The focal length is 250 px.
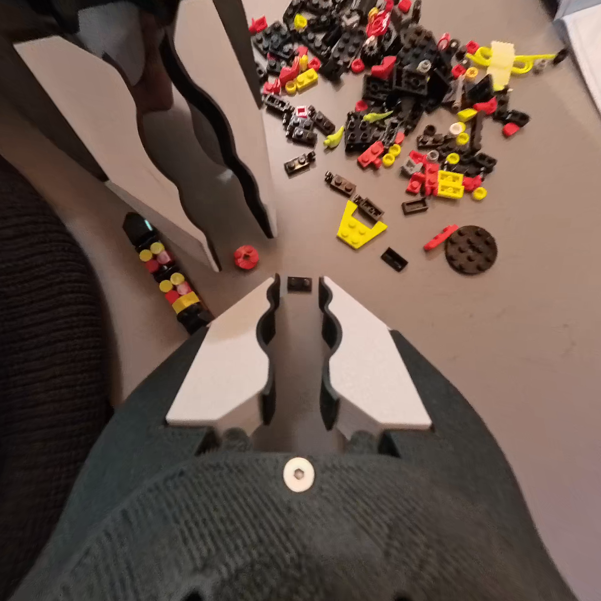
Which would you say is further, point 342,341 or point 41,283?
point 41,283

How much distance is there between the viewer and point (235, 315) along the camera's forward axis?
0.327ft

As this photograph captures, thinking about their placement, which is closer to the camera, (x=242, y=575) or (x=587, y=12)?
(x=242, y=575)

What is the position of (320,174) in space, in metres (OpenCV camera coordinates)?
(0.014, -0.088, 0.175)

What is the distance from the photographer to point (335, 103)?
0.591 feet

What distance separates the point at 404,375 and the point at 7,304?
19.5 centimetres

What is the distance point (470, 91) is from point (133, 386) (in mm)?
300

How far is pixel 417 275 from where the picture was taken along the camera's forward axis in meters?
0.166

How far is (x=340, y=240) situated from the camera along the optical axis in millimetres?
170

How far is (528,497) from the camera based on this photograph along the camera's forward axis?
0.491ft

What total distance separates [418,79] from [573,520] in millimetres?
288

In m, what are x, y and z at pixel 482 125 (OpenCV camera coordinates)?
(0.121, -0.117, 0.168)

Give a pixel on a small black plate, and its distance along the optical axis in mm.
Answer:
[299,284], 165 mm

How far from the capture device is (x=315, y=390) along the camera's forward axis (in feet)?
0.522

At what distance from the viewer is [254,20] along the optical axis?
18.2 cm

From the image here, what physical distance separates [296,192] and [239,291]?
78mm

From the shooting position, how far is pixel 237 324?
3.75 inches

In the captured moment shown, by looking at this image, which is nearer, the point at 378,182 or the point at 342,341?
the point at 342,341
